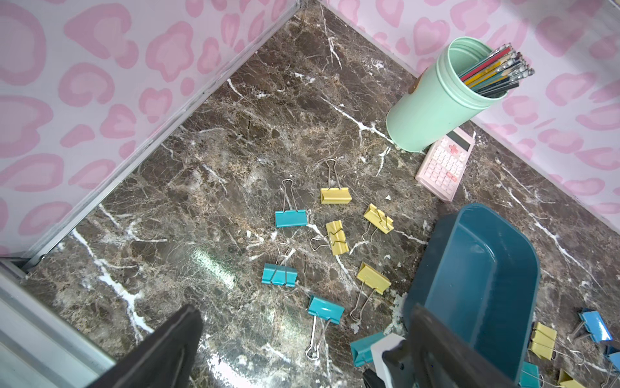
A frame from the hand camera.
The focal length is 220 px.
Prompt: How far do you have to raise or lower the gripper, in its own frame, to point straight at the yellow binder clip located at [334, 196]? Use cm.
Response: 8.4 cm down

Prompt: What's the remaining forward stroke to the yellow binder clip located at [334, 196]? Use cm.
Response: 26.8 cm

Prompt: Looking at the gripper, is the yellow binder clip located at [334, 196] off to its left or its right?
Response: right

